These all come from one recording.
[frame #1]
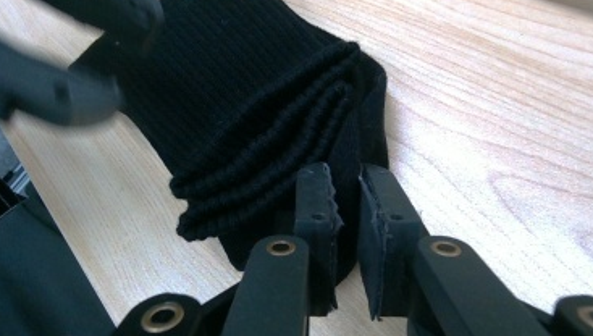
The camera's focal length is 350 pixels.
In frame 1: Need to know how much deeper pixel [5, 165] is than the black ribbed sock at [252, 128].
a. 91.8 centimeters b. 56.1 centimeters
a.
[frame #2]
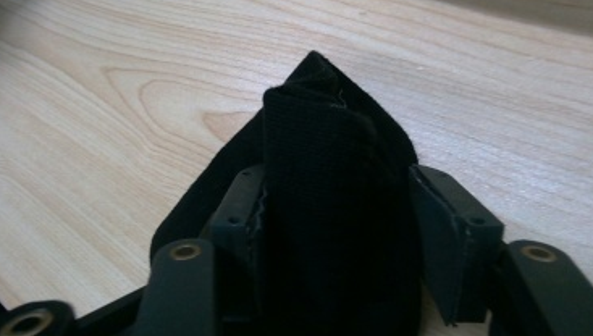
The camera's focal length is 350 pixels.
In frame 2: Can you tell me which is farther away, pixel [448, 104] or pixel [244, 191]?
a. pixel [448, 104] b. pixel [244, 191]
a.
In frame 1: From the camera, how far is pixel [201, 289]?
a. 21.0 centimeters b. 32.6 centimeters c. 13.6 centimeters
c.
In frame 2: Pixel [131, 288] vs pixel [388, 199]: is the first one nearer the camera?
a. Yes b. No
b.
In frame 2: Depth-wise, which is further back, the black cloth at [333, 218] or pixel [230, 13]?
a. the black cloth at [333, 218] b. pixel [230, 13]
b.
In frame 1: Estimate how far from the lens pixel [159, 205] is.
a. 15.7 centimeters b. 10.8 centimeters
a.
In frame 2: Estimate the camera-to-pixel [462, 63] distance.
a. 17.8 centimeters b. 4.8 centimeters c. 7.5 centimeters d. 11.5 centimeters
d.
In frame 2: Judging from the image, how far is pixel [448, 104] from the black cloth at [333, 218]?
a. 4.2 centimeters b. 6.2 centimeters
b.
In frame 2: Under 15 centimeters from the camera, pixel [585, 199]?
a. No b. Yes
b.
